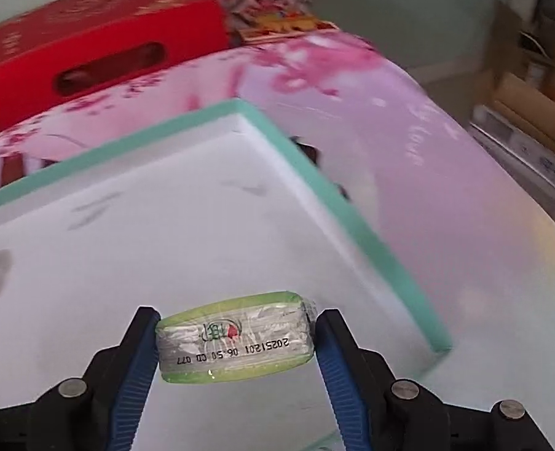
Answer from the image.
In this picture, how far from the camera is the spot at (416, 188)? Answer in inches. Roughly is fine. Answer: About 11 inches.
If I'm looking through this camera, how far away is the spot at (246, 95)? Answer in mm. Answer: About 334 millimeters.
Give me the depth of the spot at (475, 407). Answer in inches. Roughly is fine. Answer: About 7 inches.
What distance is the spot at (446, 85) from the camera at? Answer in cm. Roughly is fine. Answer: About 128 centimeters.
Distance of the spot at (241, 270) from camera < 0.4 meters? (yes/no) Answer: Yes.
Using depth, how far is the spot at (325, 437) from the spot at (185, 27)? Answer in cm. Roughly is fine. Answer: About 48 centimeters.
